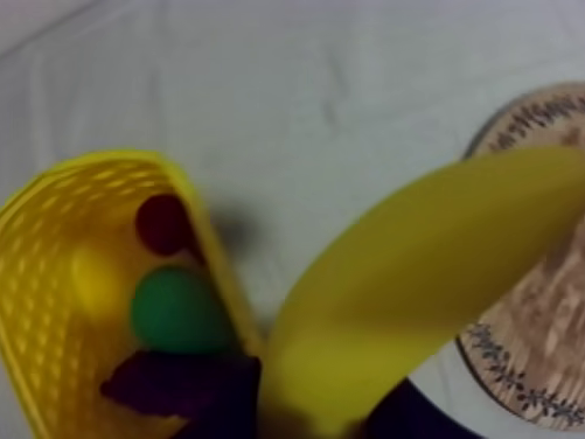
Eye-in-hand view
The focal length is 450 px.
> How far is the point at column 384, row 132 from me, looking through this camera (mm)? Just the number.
363
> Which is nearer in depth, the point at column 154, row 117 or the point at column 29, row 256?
point at column 29, row 256
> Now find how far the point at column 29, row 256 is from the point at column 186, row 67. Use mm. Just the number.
214
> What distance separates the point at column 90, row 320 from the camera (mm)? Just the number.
354
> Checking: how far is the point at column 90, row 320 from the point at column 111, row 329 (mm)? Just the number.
21
